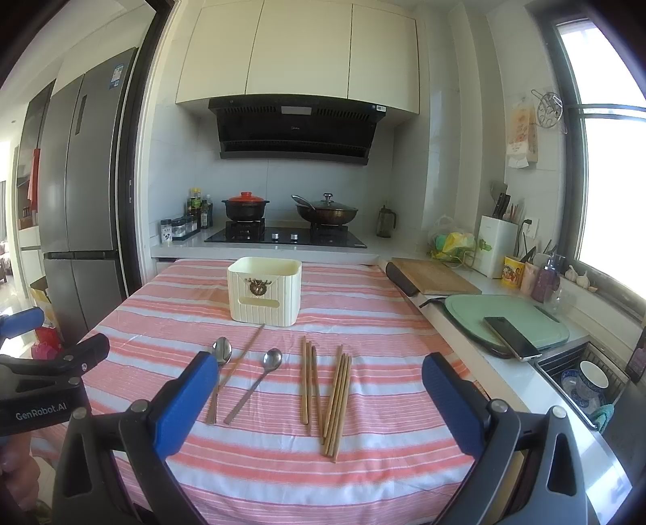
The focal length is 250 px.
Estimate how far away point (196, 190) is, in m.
1.29
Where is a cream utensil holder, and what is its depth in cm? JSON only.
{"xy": [263, 285], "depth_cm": 52.0}
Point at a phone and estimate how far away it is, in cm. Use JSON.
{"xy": [505, 330], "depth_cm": 40.9}
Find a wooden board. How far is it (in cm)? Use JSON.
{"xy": [431, 278], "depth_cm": 72.3}
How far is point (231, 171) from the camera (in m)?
1.37
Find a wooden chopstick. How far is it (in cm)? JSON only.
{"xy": [214, 407], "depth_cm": 31.4}
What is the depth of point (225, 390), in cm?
35.1
